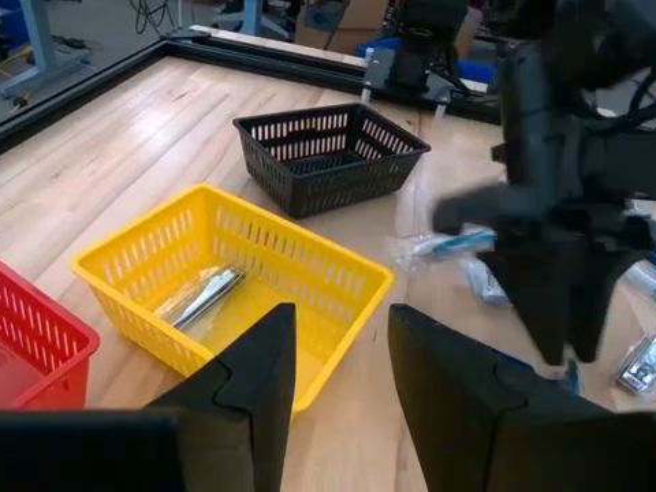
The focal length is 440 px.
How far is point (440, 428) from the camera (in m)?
0.08
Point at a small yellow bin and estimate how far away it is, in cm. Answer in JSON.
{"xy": [208, 230], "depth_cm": 32.3}
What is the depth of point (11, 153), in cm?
41.3
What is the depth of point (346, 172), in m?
0.37
